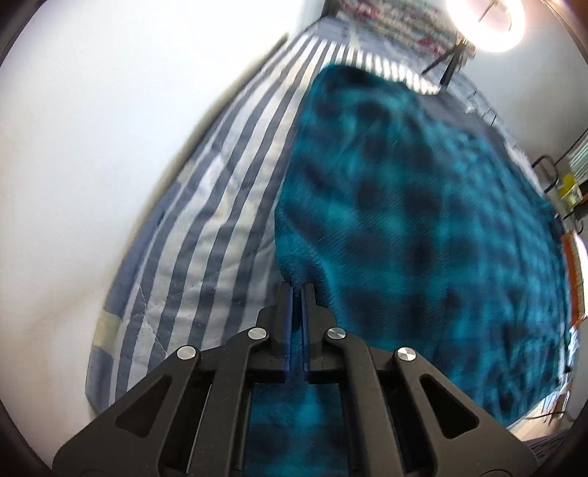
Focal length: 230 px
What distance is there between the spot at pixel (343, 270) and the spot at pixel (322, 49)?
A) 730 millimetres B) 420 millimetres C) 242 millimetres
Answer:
B
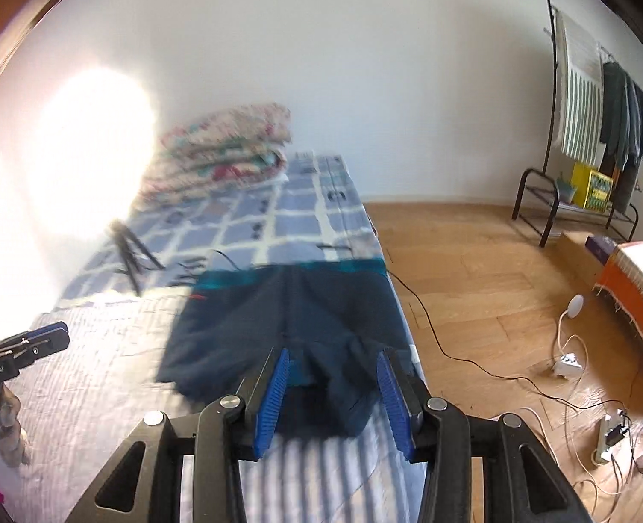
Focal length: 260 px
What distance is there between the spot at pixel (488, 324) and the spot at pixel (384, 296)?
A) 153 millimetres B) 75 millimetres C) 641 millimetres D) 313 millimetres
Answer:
C
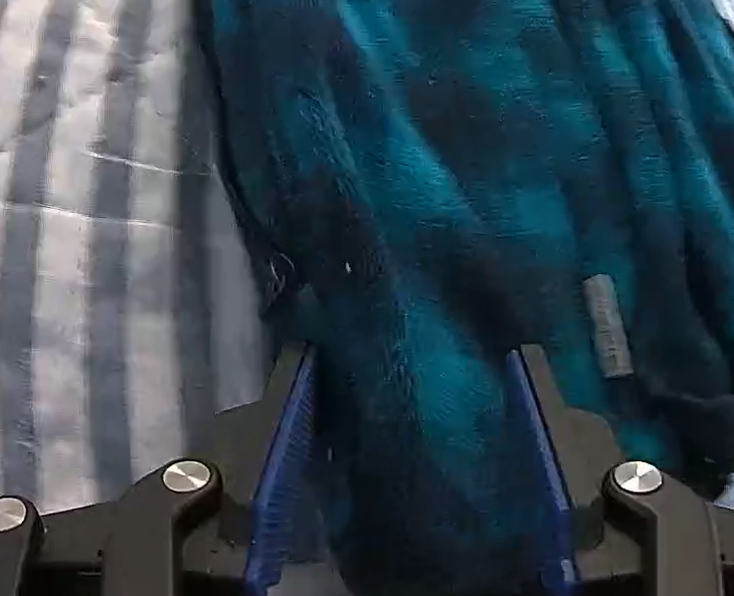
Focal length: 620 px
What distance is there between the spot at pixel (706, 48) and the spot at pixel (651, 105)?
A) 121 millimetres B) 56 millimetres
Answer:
B
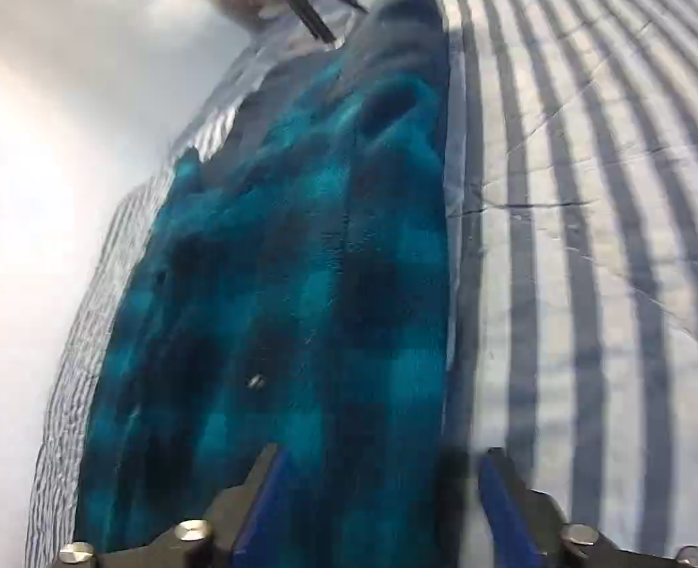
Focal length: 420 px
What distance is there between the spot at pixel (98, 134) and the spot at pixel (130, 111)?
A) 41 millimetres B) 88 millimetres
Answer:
B
